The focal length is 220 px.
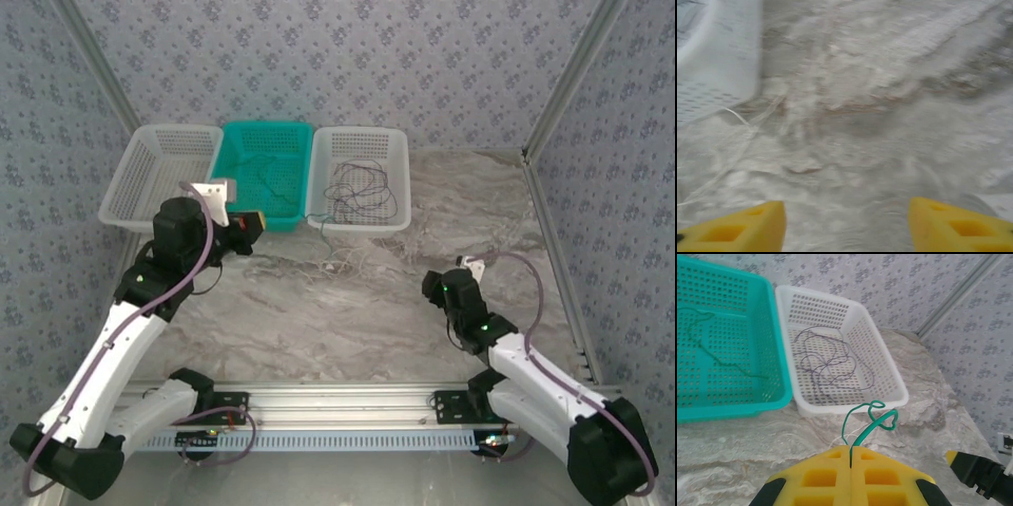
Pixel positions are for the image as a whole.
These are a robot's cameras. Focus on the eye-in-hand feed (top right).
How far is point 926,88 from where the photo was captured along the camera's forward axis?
194 mm

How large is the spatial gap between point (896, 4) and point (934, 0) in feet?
0.13

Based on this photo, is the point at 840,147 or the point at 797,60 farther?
the point at 797,60

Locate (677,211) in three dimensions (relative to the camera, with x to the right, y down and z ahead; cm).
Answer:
(-17.8, 9.0, 22.9)

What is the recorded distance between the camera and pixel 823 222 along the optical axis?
0.573 feet

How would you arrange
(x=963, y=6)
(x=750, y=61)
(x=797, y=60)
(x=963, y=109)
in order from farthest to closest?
(x=797, y=60), (x=750, y=61), (x=963, y=6), (x=963, y=109)

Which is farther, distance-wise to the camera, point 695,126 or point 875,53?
point 695,126

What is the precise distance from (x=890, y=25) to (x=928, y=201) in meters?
0.21

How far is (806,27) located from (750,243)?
0.28 meters

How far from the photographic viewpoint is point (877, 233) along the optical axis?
159 millimetres

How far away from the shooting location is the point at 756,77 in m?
0.26

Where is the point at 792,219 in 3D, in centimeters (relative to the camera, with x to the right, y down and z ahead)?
(-4.5, 7.9, 18.4)

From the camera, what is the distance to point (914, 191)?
0.534ft

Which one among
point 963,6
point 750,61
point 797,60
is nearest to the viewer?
point 963,6

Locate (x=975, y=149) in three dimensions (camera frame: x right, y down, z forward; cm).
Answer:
(9.6, 1.7, 16.1)

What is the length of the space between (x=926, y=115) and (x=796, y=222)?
0.465 feet

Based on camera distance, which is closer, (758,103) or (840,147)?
(840,147)

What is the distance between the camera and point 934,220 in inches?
2.76

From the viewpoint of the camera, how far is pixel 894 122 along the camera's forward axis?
0.19 metres

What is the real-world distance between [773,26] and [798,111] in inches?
6.40

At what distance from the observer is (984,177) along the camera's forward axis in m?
0.15

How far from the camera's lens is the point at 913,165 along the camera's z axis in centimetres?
17.1

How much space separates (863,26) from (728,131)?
0.20m
